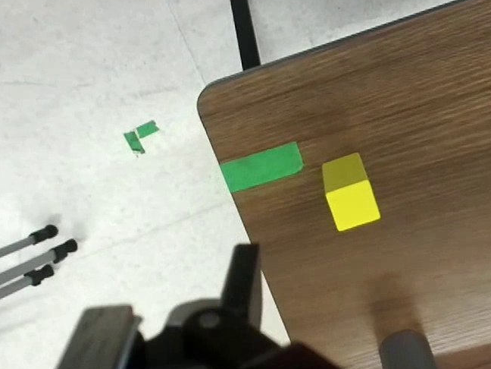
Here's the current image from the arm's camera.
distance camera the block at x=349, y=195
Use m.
0.359
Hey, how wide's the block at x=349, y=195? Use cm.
2.9
